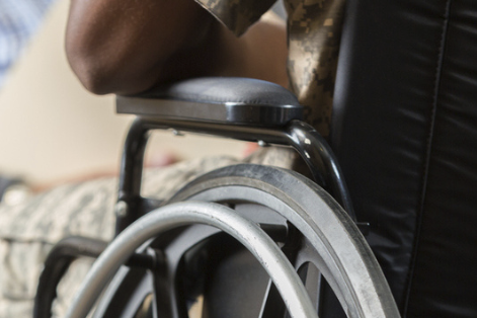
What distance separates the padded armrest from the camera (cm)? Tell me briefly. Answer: Somewhere near 99.3 centimeters.
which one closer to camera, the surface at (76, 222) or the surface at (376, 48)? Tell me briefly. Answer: the surface at (376, 48)
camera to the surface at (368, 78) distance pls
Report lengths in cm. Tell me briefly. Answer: Looks like 95.6 centimeters.
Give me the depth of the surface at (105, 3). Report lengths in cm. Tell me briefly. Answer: Estimated at 107.5 centimeters.
